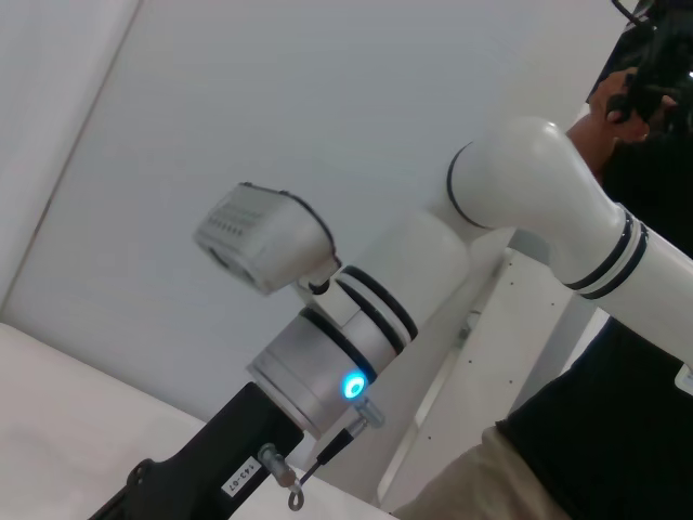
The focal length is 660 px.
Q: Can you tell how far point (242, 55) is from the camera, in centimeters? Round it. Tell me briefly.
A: In this image, the depth of point (242, 55) is roughly 69 cm.
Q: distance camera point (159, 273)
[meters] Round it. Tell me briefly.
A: Point (159, 273) is at a depth of 0.72 m.
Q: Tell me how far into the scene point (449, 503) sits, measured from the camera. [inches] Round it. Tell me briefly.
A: From where the picture was taken, point (449, 503) is about 35 in away.
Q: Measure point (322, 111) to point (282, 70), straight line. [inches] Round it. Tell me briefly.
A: The distance of point (322, 111) from point (282, 70) is about 2 in.
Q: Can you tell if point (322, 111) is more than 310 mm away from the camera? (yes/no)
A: Yes
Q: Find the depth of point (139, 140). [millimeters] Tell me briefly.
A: From the lens, point (139, 140) is about 707 mm away.
